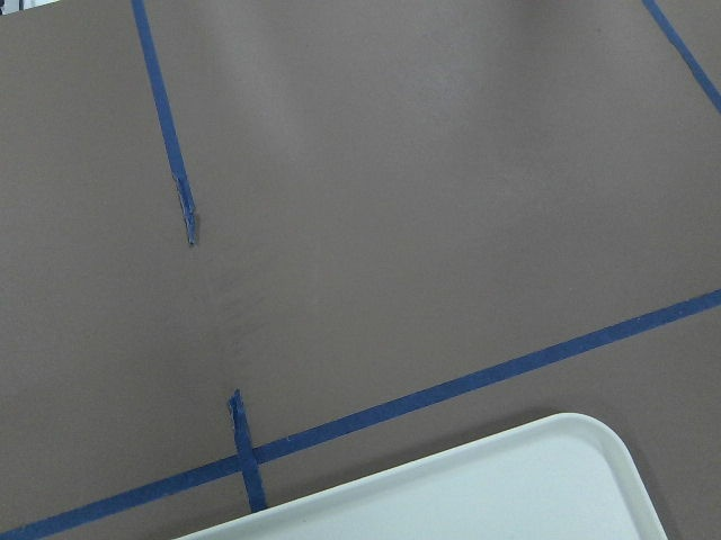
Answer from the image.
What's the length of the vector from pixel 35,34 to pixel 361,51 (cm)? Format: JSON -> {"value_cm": 26.6}
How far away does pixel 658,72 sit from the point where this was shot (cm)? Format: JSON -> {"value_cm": 40.2}
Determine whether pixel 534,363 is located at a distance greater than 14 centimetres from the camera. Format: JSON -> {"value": true}
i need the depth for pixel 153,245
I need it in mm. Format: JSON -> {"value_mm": 359}
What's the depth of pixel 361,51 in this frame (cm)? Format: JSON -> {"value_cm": 41.3}
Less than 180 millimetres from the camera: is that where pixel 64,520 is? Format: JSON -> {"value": false}
